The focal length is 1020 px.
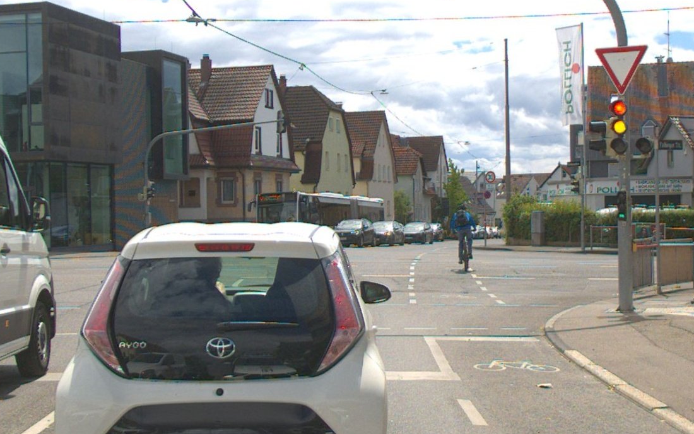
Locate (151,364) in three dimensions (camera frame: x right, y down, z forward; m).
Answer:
(-0.91, 0.66, 4.78)

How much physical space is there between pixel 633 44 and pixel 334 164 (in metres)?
62.7

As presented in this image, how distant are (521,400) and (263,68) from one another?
58422 mm

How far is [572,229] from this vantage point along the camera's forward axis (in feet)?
152

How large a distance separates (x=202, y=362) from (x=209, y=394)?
6.6 inches

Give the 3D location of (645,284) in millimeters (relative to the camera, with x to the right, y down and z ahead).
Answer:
(5879, 1268, 19943)

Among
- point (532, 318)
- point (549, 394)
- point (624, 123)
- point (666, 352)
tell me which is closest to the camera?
point (549, 394)

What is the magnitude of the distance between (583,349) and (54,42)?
34.9m

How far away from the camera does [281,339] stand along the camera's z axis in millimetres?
4842

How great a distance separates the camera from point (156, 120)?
5180 centimetres

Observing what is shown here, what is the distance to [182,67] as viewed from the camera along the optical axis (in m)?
54.3

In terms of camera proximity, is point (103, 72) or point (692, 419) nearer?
point (692, 419)

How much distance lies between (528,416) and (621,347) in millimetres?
4011

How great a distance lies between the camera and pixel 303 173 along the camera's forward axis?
7527 cm

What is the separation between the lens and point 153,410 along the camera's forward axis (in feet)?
15.5

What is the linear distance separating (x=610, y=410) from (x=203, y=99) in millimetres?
58391

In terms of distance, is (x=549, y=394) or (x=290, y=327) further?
(x=549, y=394)

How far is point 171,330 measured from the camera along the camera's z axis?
4.83 metres

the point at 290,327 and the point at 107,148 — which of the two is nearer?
the point at 290,327

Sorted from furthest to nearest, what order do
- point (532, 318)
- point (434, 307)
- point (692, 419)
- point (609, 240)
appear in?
point (609, 240) > point (434, 307) > point (532, 318) > point (692, 419)

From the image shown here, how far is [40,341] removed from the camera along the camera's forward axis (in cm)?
968

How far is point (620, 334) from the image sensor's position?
12.8 m

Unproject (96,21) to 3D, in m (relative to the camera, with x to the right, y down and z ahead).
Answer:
(-11.08, -8.28, 45.42)
